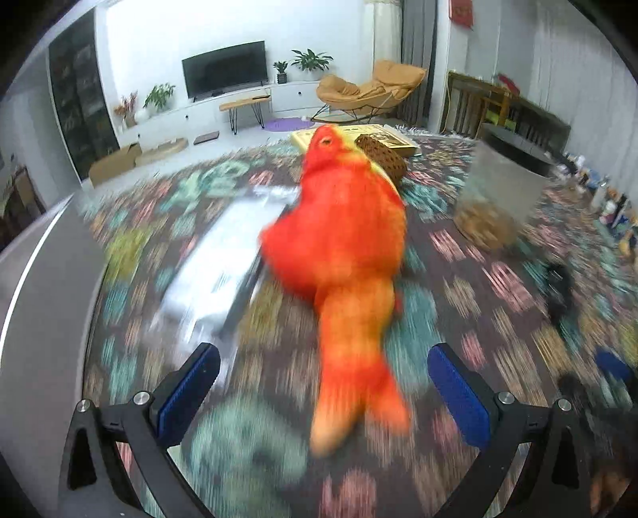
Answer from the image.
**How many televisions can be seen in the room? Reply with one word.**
One

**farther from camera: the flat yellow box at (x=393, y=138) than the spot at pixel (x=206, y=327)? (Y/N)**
Y

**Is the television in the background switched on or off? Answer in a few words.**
It looks switched off

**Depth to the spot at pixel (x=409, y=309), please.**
171 millimeters

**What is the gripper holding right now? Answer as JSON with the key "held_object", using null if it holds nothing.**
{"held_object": null}

